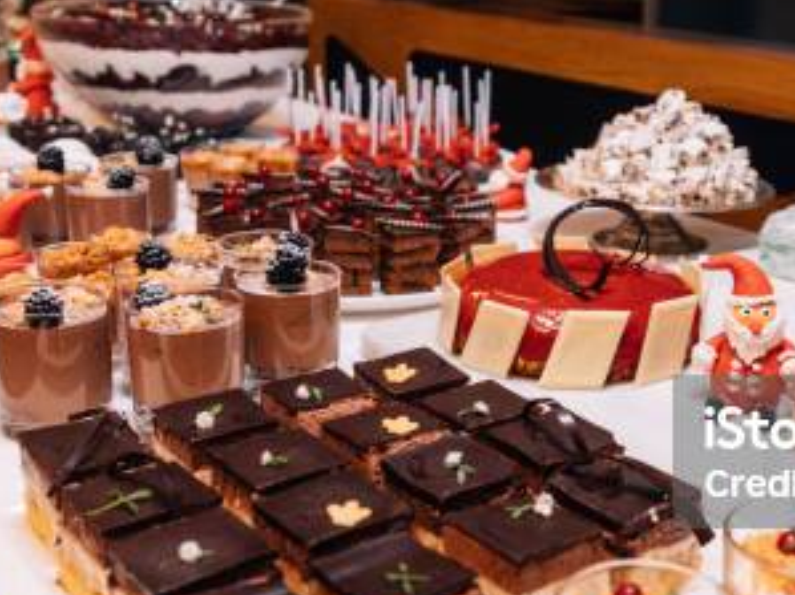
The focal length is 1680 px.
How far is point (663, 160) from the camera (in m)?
1.466
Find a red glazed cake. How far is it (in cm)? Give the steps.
Position in the image: (567, 314)
Edges: (442, 306), (695, 325)
Apparent span = √((695 − 442)² + (325 − 306)²) = 254 px
Physical span ≈ 18.4 cm
Depth = focal length × physical span ÷ apparent span = 1680 × 18.4 ÷ 254 = 121.7 cm
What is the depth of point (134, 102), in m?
1.863
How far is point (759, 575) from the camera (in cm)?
83.7
